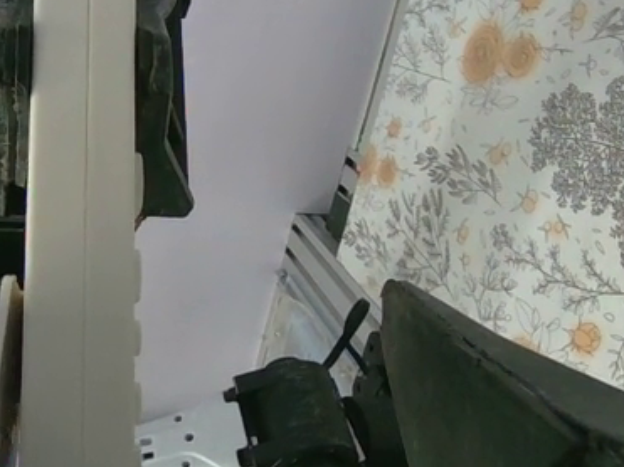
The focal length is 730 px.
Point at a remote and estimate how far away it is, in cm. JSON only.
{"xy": [83, 220], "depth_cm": 12.9}
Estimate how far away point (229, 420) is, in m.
0.49
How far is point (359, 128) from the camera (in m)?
0.72
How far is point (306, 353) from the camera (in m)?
0.74
